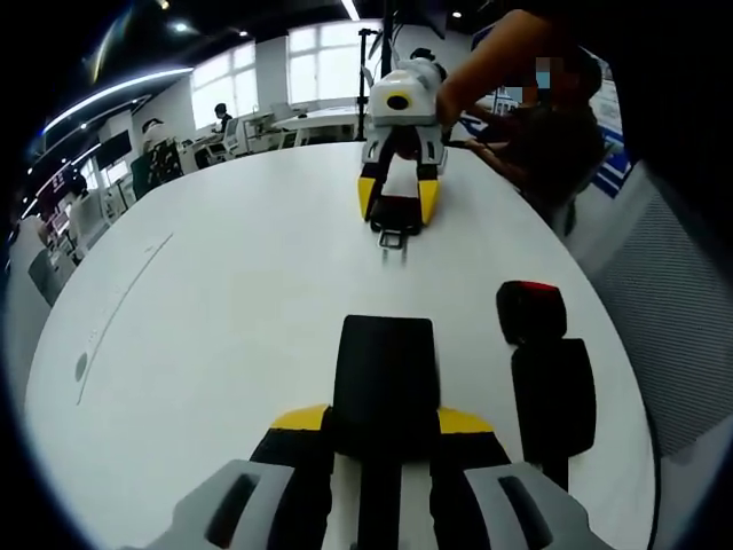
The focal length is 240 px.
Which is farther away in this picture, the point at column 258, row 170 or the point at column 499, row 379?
point at column 258, row 170
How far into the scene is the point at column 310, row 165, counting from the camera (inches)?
17.0
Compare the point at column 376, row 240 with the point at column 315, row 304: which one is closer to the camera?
point at column 315, row 304
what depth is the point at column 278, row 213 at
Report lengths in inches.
11.3
